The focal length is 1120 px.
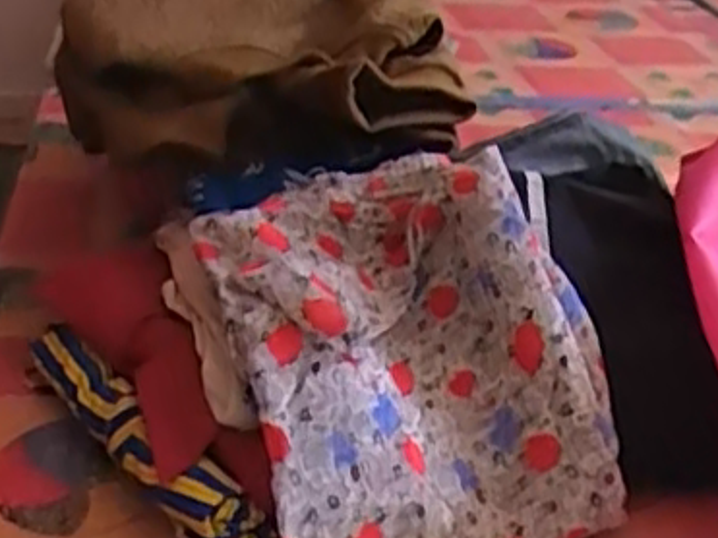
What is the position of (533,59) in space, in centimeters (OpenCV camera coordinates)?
(22.6, -27.3, 145.5)

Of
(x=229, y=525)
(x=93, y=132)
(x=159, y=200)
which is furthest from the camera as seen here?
(x=159, y=200)

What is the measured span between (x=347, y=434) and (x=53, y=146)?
24.06 inches

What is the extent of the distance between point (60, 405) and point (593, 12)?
117.3 cm

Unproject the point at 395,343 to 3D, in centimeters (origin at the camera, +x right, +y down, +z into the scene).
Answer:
(2.1, 4.3, 65.6)

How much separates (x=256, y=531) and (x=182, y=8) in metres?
0.40

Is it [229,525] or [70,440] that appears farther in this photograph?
[70,440]

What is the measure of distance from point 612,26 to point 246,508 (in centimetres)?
121.5

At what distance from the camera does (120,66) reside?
0.77m

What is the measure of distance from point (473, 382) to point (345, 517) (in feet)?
0.41

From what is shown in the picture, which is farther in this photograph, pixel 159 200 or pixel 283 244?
pixel 159 200

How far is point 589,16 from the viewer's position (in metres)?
1.64

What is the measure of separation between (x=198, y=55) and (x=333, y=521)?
0.35 meters

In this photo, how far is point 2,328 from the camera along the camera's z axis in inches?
31.18

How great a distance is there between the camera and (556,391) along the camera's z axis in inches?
24.61

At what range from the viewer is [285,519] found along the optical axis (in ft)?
1.82

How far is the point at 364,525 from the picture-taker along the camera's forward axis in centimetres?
57.3

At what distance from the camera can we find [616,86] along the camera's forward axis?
1.36 metres

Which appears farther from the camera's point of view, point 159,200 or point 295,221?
point 159,200

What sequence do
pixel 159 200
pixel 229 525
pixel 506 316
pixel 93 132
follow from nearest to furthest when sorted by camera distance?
pixel 229 525, pixel 506 316, pixel 93 132, pixel 159 200

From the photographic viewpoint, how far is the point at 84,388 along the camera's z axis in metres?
0.68

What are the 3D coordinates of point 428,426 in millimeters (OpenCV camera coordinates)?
(38, 87, 625)

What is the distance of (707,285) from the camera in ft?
2.12
